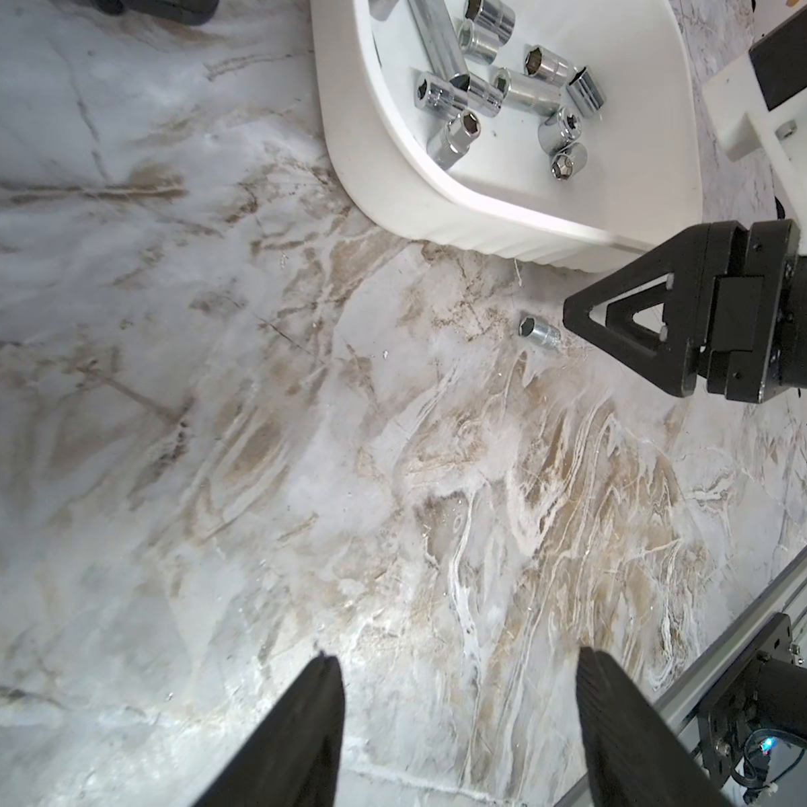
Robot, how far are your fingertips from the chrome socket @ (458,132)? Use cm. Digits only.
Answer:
22.5
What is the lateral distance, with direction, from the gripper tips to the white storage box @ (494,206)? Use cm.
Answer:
1.3 to the right
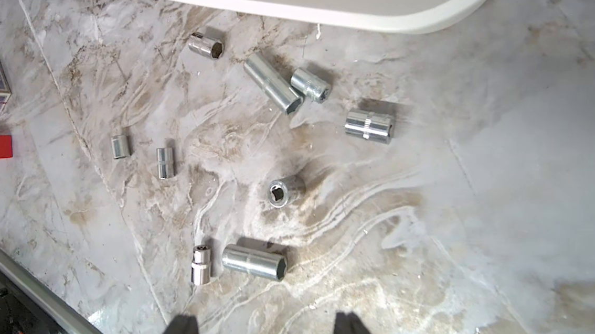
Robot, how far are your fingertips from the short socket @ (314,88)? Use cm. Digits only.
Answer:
15.6
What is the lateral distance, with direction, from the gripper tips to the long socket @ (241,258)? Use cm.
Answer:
2.1 to the left
